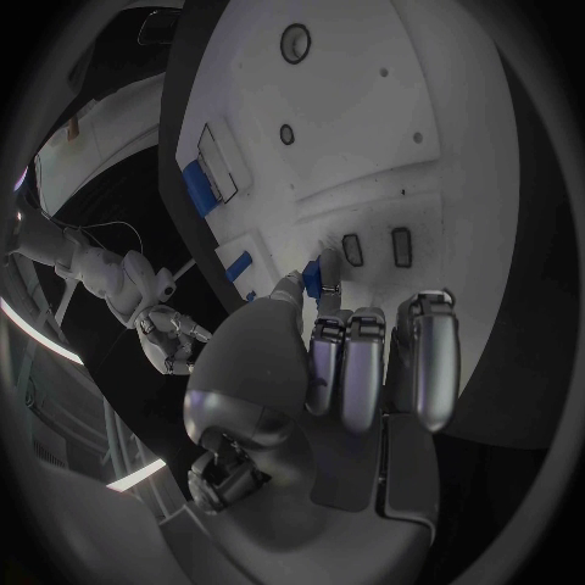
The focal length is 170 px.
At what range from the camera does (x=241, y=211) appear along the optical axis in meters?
0.199

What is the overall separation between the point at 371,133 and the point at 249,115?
0.108 metres

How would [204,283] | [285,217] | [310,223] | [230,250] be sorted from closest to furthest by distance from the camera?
[310,223] → [285,217] → [230,250] → [204,283]

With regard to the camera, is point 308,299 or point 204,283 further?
point 204,283

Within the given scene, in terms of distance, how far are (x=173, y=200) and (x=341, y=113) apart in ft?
1.750

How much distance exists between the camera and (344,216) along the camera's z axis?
0.360ft

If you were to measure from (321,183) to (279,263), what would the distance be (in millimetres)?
116

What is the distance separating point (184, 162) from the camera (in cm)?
21.8

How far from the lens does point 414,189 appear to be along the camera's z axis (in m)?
0.076

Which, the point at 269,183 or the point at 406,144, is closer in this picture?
the point at 406,144

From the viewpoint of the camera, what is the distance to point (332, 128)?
0.079m

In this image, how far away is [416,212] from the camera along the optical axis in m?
0.076

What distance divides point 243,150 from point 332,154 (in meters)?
0.102

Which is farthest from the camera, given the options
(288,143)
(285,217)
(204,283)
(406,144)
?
(204,283)

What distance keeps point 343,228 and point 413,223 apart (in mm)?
50

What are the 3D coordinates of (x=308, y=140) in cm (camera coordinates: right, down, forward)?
(0.9, -8.1, 9.2)

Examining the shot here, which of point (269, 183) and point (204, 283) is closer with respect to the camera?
point (269, 183)

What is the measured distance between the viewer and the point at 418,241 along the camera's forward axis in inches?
3.30

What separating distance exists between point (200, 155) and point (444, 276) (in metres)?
0.267

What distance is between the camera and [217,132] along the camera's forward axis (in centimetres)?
12.3

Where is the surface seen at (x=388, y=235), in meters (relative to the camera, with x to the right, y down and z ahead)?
(0.061, -0.031, 0.096)

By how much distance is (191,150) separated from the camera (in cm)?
18.7

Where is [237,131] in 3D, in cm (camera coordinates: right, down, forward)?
(-5.7, -12.9, 12.8)
